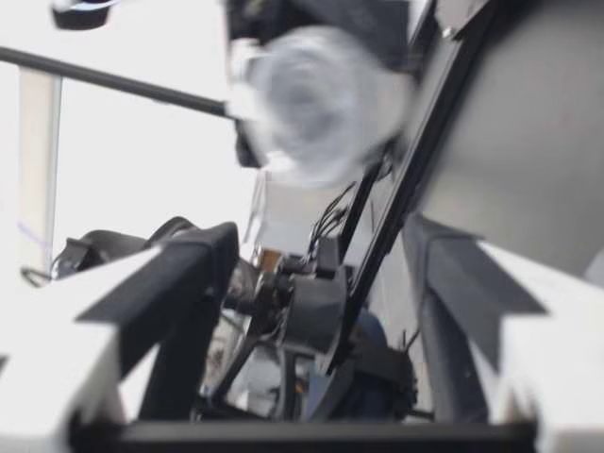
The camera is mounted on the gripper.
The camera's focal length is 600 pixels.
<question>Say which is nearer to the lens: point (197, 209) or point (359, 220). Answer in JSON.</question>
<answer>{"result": "point (359, 220)"}</answer>
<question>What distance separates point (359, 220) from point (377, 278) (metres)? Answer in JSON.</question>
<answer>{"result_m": 0.13}</answer>
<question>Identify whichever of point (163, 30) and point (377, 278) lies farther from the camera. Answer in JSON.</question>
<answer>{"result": "point (163, 30)"}</answer>
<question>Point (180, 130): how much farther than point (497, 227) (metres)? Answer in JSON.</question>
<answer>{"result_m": 2.28}</answer>
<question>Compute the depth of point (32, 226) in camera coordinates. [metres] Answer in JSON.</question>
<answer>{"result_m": 3.01}</answer>
